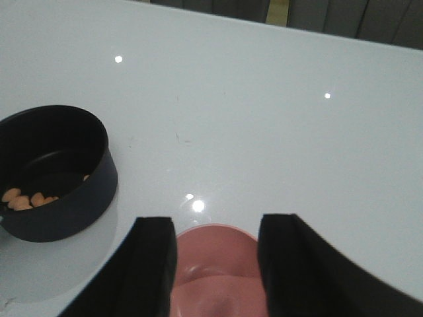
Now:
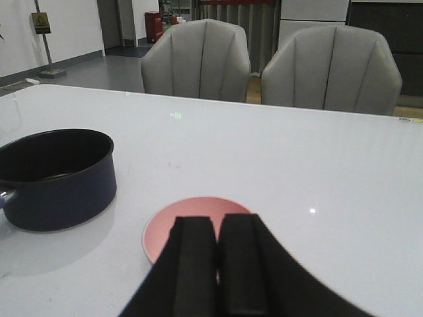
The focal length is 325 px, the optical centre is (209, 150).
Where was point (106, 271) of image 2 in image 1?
hidden
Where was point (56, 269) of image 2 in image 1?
[59, 296]
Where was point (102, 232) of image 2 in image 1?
[105, 242]
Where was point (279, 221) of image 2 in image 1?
hidden
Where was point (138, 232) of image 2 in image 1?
hidden
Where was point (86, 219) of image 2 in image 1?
[87, 224]
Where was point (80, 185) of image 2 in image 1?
[73, 203]
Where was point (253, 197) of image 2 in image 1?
[273, 194]
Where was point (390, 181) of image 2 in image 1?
out of view
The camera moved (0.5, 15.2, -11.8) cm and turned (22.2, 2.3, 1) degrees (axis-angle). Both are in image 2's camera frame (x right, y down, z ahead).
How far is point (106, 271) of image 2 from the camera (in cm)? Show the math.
Match in image 1: hidden, so can't triangulate
Depth by eye: about 39.0 cm
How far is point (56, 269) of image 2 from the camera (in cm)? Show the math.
Match in image 1: (59, 296)
Lens distortion: small
Without the rotation = (59, 296) rotated by (-22.2, -2.3, -1) degrees = (-6, 503)
Shift in y = 503 - 269 = 234 px
Pixels from centre = 503 - 150 = 353 px
Depth = (focal length * move down - pixels from centre * move ahead) / shift = (325 * 15.2 - 353 * (-11.8)) / 234 = (4940 - (-4165.4)) / 234 = 9105.4 / 234 = 38.9 cm
